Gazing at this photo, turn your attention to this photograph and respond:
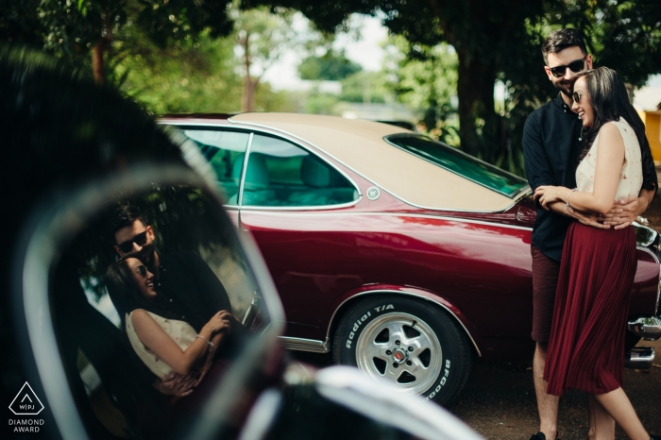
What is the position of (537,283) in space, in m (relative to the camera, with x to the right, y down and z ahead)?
(0.98, 0.30, 3.02)

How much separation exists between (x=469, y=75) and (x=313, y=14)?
111 inches

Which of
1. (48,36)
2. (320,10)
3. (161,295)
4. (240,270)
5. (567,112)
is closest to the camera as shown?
(161,295)

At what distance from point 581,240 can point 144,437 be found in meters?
2.29

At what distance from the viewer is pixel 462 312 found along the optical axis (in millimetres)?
3334

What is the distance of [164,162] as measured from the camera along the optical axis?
120 cm

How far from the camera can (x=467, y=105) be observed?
9.09m

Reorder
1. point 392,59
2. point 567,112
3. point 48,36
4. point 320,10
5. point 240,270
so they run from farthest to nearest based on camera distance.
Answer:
point 392,59 → point 320,10 → point 48,36 → point 567,112 → point 240,270

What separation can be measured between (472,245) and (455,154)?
124 centimetres

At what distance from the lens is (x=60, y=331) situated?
36.5 inches

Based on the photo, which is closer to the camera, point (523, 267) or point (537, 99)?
point (523, 267)

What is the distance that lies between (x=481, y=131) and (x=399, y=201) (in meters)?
5.60

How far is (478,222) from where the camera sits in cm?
339

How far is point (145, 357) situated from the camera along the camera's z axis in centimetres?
101

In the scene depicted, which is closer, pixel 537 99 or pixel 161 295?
pixel 161 295

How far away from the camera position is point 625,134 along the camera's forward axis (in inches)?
106

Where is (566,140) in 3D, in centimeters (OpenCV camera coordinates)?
(108, -37, 292)

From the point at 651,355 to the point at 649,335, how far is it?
249 millimetres

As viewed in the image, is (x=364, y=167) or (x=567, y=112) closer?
(x=567, y=112)

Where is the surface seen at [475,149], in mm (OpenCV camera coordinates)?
(1927, -935, 8484)

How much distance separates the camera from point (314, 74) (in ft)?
185

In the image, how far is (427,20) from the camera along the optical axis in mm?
10805

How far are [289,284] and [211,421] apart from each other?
8.36ft
